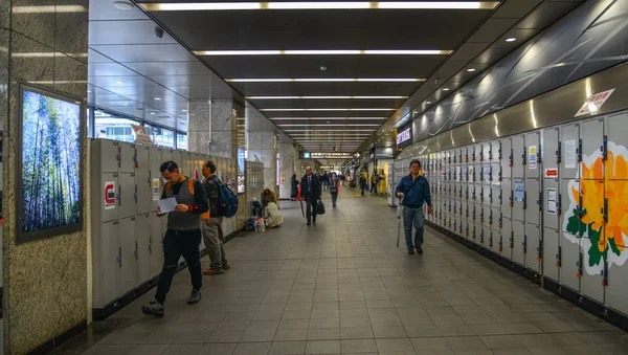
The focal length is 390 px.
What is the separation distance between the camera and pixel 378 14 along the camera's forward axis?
562 centimetres

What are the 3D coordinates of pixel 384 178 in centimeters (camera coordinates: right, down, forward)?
(559, 8, 3073)

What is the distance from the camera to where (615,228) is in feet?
13.3

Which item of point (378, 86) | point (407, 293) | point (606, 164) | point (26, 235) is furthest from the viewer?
point (378, 86)

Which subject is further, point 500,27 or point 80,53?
point 500,27

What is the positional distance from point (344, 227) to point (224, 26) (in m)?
7.61

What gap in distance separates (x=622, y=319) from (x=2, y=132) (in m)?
5.95

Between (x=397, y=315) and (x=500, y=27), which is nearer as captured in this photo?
(x=397, y=315)

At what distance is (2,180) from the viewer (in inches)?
123

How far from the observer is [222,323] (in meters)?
4.36

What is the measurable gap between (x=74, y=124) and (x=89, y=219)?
43.4 inches

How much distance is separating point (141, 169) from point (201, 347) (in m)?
2.82

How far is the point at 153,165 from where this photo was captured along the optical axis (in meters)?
5.82

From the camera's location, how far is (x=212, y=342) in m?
3.82

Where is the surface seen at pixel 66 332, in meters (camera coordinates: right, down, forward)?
(-2.50, 1.56, 3.92)

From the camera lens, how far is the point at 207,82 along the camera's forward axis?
9398 mm

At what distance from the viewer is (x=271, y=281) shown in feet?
20.0

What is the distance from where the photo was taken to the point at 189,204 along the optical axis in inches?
184

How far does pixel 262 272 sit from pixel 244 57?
412cm

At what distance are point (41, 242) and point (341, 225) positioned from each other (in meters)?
9.74

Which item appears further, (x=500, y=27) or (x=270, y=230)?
(x=270, y=230)

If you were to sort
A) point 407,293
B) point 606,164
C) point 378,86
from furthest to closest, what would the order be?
point 378,86 > point 407,293 > point 606,164

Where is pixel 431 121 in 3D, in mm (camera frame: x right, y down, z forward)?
(3769, -1776, 12438)
